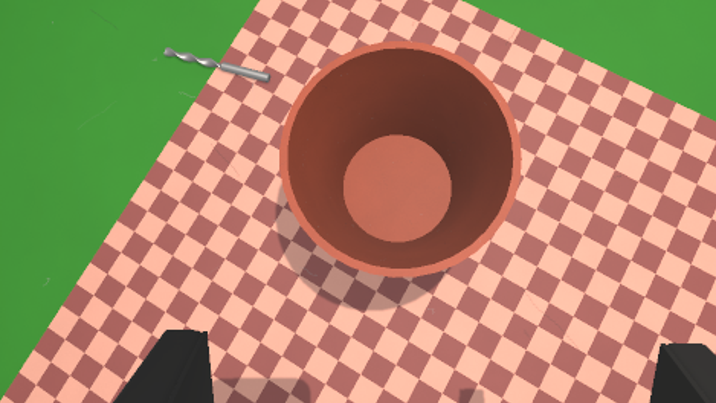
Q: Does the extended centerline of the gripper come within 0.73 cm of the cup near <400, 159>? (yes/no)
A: no
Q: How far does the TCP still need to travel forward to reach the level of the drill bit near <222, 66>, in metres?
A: 0.214
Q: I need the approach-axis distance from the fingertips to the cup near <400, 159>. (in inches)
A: 7.3
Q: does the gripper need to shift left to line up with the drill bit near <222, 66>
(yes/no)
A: yes
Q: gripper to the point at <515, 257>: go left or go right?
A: right
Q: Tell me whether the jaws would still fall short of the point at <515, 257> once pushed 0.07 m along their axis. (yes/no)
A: yes
